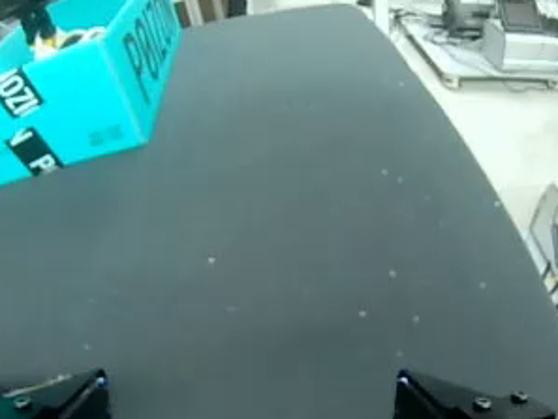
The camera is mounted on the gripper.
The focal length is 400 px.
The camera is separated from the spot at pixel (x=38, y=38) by 486 millimeters.
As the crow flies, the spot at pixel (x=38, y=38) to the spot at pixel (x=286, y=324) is 546 millimeters.
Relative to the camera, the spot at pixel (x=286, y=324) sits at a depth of 296 millimeters.
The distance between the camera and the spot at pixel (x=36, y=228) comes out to 411 millimeters.
